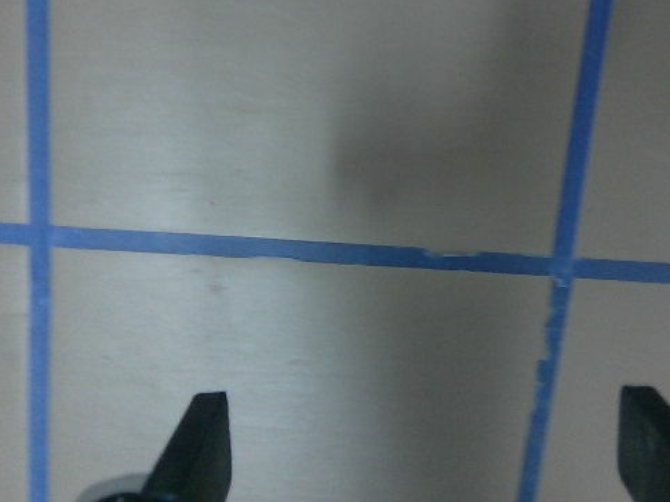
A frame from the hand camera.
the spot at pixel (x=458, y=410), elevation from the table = 0.0 cm
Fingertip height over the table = 13.6 cm
